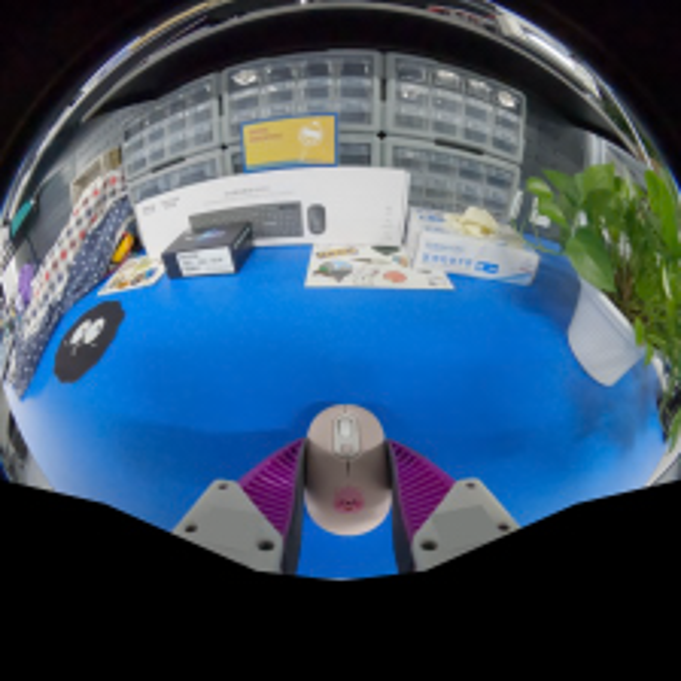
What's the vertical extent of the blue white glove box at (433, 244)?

It stands 0.071 metres high.

